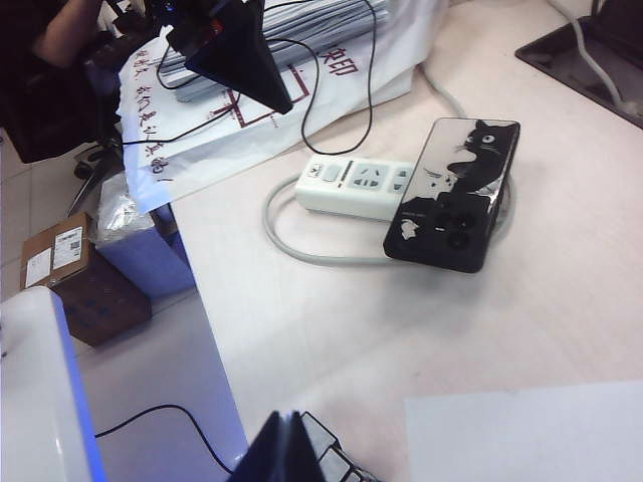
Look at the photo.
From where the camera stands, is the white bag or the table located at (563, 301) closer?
the table
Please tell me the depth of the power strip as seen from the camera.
About 44.4 centimeters.
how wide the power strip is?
About 6.1 centimeters.
